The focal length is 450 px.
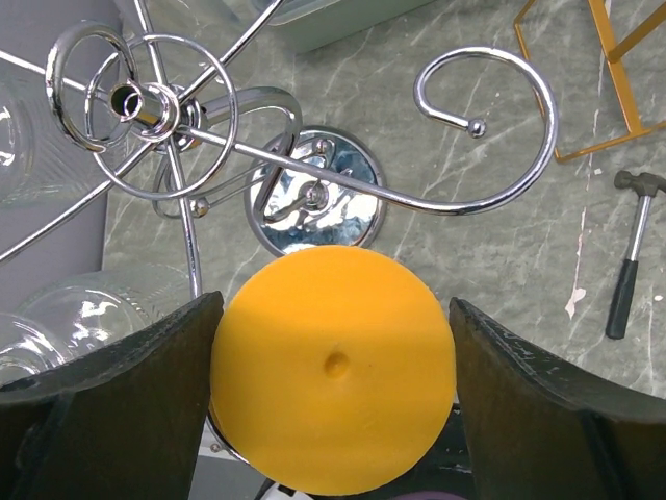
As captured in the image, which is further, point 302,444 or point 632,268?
point 632,268

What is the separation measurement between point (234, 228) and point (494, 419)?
16.47 inches

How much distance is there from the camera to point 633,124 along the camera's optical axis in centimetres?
39.1

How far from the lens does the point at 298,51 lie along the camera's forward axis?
45.4 centimetres

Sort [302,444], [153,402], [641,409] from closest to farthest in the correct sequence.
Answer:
1. [641,409]
2. [153,402]
3. [302,444]

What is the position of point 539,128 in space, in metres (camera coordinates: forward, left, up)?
(0.447, -0.211, 0.124)

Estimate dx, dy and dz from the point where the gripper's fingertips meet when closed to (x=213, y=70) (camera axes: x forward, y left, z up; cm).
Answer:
(0.8, 4.3, 8.0)

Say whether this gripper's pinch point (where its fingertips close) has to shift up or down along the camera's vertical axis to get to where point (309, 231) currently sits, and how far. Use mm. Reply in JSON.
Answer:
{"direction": "up", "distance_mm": 37}

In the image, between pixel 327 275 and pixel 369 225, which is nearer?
pixel 327 275

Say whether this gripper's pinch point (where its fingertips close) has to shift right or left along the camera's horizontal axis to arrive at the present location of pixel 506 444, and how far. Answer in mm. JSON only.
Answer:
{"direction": "right", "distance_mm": 33}

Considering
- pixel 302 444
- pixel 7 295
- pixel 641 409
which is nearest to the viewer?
pixel 641 409

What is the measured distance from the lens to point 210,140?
15.7 cm

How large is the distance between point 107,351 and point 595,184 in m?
0.473

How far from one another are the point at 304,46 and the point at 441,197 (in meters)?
0.203

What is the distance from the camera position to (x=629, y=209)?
43.7 centimetres

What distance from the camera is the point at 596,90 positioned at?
0.437 meters

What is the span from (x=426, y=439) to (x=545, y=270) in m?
0.373

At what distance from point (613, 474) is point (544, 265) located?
1.422ft

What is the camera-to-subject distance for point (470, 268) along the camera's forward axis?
45.8cm

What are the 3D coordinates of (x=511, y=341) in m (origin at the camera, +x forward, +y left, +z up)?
(0.101, -0.041, -0.021)

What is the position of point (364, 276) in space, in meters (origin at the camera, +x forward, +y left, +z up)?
(0.134, -0.010, -0.008)

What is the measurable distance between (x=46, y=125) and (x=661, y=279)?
52.3 cm

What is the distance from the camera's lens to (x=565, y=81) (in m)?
0.441

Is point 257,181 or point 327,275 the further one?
point 257,181

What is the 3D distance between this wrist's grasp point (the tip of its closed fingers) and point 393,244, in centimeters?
32.4

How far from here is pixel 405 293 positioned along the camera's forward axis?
0.437 feet

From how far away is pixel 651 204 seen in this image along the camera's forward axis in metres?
0.434
